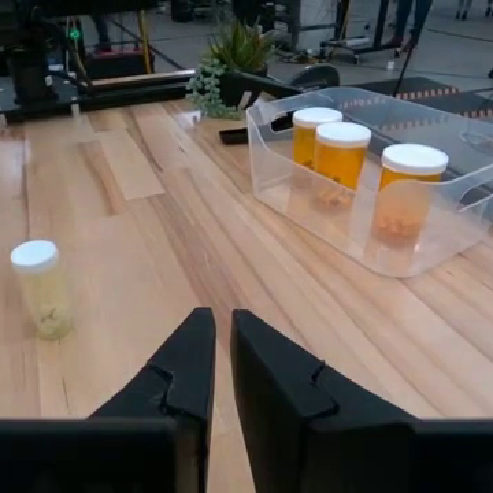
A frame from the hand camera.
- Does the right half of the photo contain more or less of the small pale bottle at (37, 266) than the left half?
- Less.
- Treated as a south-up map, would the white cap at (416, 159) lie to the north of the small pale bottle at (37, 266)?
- No.
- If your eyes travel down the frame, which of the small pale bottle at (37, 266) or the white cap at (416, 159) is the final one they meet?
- The small pale bottle.
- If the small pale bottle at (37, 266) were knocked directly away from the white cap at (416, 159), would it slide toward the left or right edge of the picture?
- Left.
